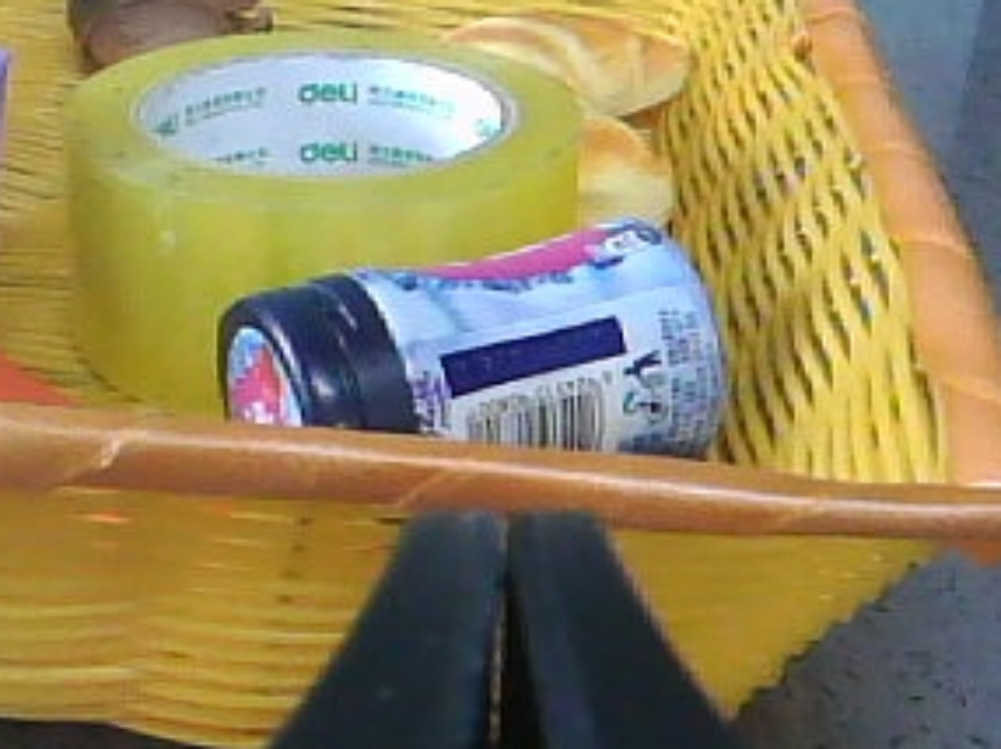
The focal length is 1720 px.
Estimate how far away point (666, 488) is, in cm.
20.9
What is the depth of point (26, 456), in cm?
21.3
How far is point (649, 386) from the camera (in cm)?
29.8
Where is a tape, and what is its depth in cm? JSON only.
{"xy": [267, 208], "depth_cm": 32.3}
